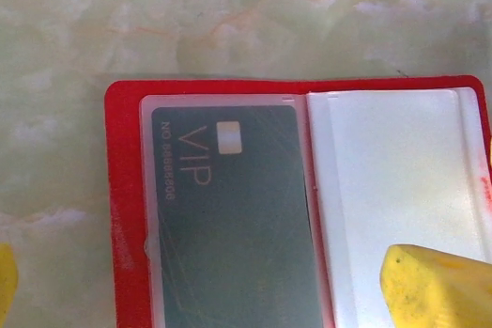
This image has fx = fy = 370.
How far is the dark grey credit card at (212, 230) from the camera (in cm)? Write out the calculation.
Physical span ≈ 5.2 cm
Opposite edges: (159, 234), (308, 224)
Apparent span = √((308 - 159)² + (234 - 224)²) = 149 px
Distance = focal length · physical span / apparent span = 370 · 5.2 / 149 = 12.9 cm
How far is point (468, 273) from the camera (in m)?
0.07
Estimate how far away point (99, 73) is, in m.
0.13
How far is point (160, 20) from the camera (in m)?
0.14
